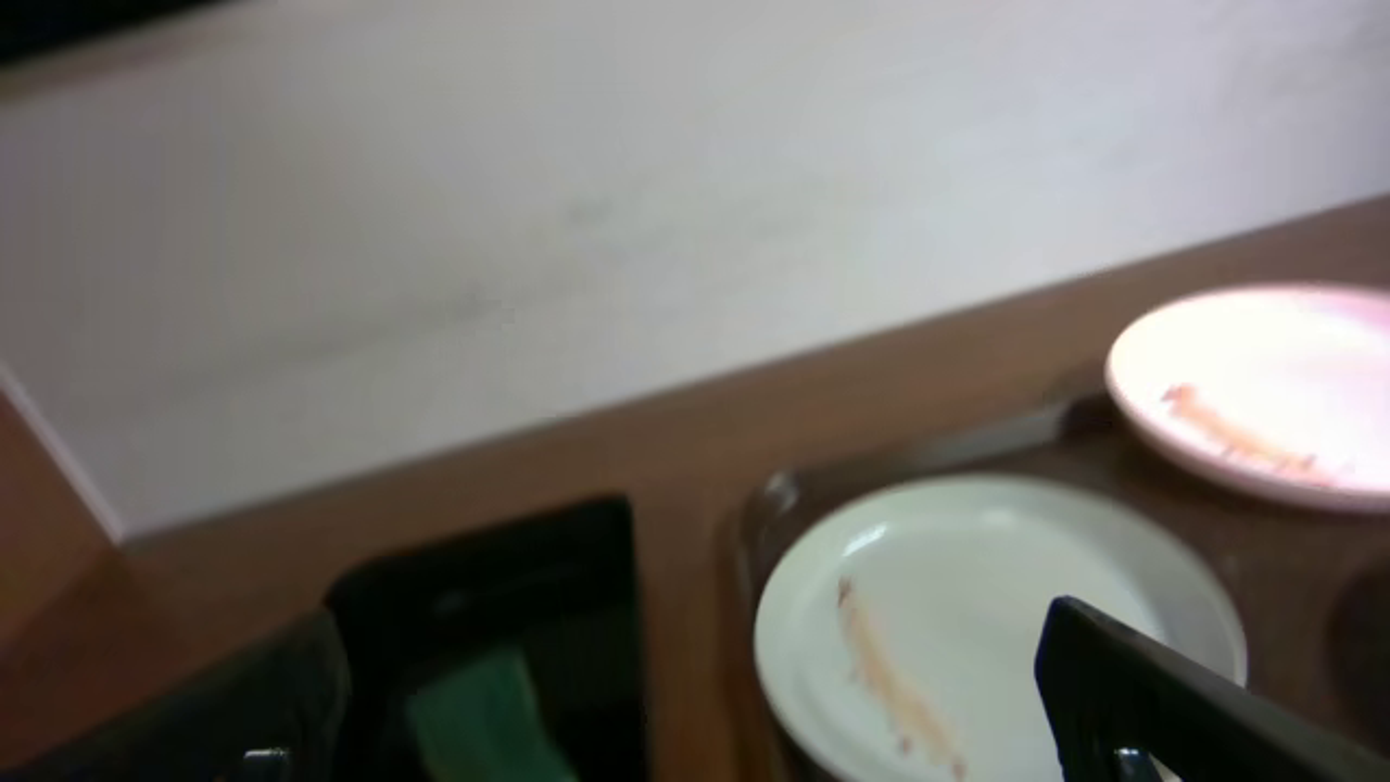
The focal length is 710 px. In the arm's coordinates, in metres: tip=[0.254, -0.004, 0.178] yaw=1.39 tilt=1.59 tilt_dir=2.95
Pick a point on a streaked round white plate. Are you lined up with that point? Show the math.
Streaked round white plate: at (958, 552)
Going straight down, the gripper lands: below the image
Offset right in the image ≈ 0.091 m
Offset up in the image ≈ 0.217 m
Image right, in the arm's axes = (cos(yaw), sin(yaw)) = (cos(1.39), sin(1.39)) = (0.180, 0.984)
Image up, in the arm's axes = (-sin(yaw), cos(yaw)) = (-0.984, 0.180)
Move = offset right × image right + offset up × image up = 0.091 × (0.180, 0.984) + 0.217 × (-0.984, 0.180) = (-0.197, 0.129) m
New position = tip + move = (0.254, -0.004) + (-0.197, 0.129) = (0.057, 0.125) m
Distance to move = √((-0.197)² + 0.129²) = 0.235 m
Lined up (within 0.02 m)? 0.235 ≥ 0.02, so no
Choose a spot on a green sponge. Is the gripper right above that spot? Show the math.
Green sponge: at (474, 717)
Going straight down, the gripper lands: below the image
Offset right in the image ≈ -0.139 m
Offset up in the image ≈ 0.145 m
Image right, in the arm's axes = (cos(yaw), sin(yaw)) = (cos(1.39), sin(1.39)) = (0.180, 0.984)
Image up, in the arm's axes = (-sin(yaw), cos(yaw)) = (-0.984, 0.180)
Move = offset right × image right + offset up × image up = -0.139 × (0.180, 0.984) + 0.145 × (-0.984, 0.180) = (-0.168, -0.111) m
New position = tip + move = (0.254, -0.004) + (-0.168, -0.111) = (0.086, -0.115) m
Distance to move = √((-0.168)² + (-0.111)²) = 0.201 m
Lined up (within 0.02 m)? 0.201 ≥ 0.02, so no
